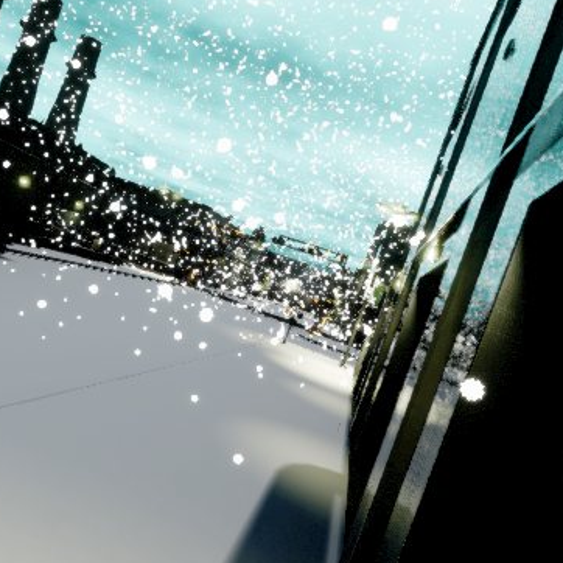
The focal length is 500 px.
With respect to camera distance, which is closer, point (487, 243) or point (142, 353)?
point (487, 243)

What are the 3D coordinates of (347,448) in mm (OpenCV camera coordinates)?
(1449, 3944, 12237)

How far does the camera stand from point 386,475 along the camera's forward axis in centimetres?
565

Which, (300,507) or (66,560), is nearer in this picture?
(66,560)

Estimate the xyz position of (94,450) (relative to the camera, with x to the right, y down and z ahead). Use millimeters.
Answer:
(-2602, 2329, 6561)

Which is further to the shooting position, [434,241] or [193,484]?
[434,241]

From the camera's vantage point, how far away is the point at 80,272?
31.0m

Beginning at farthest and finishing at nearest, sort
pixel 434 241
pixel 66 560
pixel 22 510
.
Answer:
pixel 434 241 → pixel 22 510 → pixel 66 560

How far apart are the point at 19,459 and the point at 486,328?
5202 mm

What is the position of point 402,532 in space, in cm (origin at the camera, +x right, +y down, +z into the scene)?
(105, 229, 483)

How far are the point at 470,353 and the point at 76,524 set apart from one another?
414 centimetres

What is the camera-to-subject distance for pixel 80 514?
5017mm

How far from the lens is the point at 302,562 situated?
19.9 ft

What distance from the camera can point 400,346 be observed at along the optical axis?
1248cm

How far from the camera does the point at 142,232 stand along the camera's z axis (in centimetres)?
6917

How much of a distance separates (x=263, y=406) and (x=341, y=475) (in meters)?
3.51

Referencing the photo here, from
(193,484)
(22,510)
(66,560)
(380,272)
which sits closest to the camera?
(66,560)

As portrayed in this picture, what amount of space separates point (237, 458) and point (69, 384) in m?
4.07

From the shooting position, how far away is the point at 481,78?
45.1 feet

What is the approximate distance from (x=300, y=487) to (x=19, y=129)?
152ft

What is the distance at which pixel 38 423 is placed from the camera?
262 inches

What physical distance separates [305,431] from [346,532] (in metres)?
4.49

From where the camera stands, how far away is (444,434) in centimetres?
464
